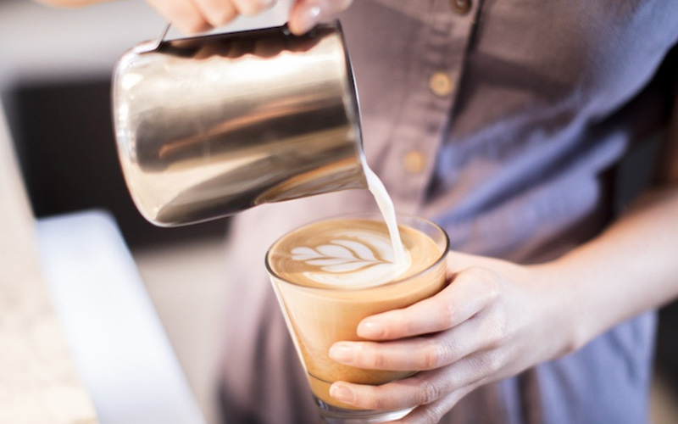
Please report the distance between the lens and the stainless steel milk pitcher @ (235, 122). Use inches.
17.2

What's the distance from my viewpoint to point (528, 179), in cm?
60.1

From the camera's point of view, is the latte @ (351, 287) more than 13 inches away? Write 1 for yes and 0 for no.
1

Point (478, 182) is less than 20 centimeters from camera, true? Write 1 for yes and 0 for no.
0

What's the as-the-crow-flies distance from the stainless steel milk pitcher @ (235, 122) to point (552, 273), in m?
0.207

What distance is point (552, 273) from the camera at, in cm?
54.8

